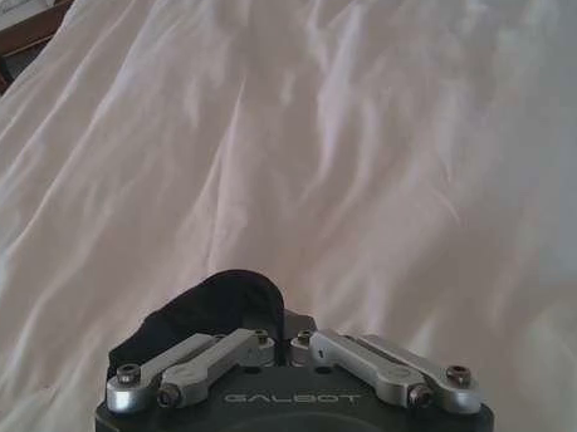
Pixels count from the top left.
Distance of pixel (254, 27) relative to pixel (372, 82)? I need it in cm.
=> About 23.7 centimeters
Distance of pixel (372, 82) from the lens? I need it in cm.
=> About 41.7 centimeters
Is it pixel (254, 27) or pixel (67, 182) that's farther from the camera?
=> Pixel (254, 27)
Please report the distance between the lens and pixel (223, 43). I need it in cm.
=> About 57.6 centimeters
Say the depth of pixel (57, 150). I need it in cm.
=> About 55.1 centimeters
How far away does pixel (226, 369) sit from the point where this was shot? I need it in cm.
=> About 14.0 centimeters
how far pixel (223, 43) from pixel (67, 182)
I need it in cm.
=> About 24.4 centimeters
